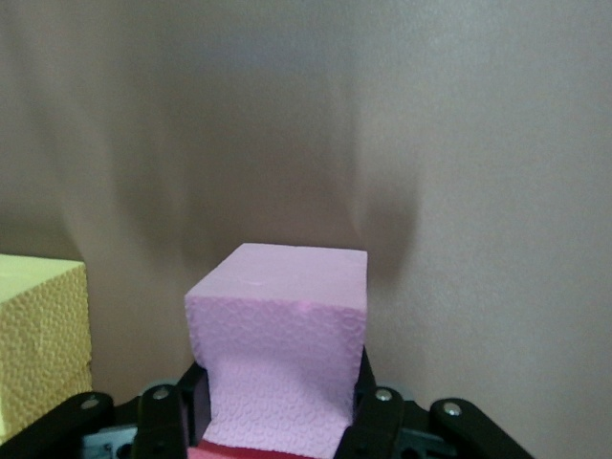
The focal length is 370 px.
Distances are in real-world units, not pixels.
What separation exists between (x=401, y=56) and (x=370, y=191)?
5.9 centimetres

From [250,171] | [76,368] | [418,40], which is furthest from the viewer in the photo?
[76,368]

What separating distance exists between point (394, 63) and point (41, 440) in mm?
174

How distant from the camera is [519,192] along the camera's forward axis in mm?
162

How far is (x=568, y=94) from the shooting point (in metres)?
0.151

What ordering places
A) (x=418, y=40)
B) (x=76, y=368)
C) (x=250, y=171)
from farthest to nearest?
(x=76, y=368) > (x=250, y=171) > (x=418, y=40)

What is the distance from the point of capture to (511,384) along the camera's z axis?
18.1cm

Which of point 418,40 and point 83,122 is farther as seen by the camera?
point 83,122

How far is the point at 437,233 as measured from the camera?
0.559 feet

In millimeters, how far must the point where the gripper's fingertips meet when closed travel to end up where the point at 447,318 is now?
81

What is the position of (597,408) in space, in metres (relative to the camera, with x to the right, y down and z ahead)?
(0.139, 0.084, 0.177)

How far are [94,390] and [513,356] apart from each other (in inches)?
9.10

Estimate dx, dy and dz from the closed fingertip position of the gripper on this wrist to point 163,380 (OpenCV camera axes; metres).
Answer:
(-0.071, 0.020, 0.043)

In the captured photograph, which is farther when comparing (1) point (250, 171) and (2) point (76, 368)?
(2) point (76, 368)

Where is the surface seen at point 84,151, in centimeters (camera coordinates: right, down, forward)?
(-11.2, -4.1, 18.4)

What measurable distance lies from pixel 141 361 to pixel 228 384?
0.351ft

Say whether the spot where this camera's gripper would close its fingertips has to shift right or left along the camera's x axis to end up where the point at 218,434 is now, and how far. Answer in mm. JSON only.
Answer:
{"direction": "left", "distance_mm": 22}

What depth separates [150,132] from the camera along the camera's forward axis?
0.178 m

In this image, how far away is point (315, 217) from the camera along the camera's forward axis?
0.176 m

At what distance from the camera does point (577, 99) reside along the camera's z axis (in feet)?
0.496

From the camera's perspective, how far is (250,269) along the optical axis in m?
0.144

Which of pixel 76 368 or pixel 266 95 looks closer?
pixel 266 95

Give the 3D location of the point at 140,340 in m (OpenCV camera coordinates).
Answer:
(-0.094, 0.060, 0.204)

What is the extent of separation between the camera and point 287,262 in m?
0.154

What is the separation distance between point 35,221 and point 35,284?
0.048 metres

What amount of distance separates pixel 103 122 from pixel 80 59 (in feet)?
0.099

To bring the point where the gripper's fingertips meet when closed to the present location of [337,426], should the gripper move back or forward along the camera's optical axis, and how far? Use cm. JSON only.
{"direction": "back", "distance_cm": 3.8}
